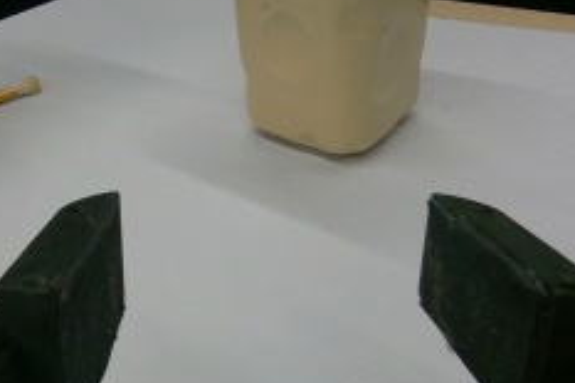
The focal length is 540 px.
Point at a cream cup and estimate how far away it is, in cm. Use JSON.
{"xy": [336, 23], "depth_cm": 23.9}
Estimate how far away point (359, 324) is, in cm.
20.4
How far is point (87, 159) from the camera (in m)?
0.32
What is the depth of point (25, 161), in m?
0.33
